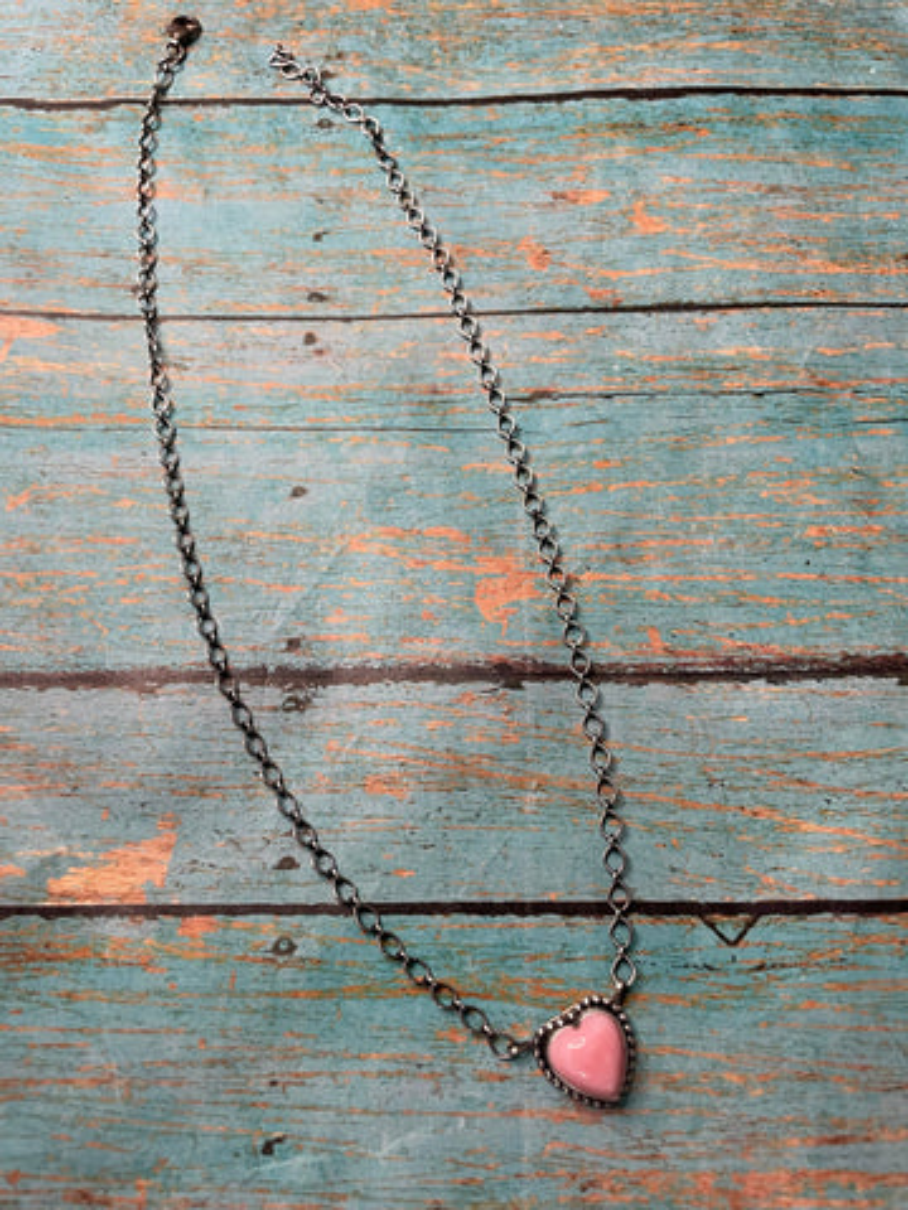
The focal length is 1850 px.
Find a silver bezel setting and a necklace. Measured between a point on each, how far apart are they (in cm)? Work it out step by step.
Silver bezel setting: pixel (568, 1022), depth ≈ 35.4 cm
Necklace: pixel (599, 1017), depth ≈ 35.3 cm
Difference across the image ≈ 0.6 cm
Depth difference = 35.4 - 35.3 = 0.1 cm
Straight-line distance = sqrt(difference across the image^2 + depth difference^2) = sqrt(0.6^2 + 0.1^2) = 0.6 cm
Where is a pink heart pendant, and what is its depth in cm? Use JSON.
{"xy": [588, 1052], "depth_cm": 34.8}
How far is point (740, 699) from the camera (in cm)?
38.1
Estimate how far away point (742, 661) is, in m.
0.39
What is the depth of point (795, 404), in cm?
40.9
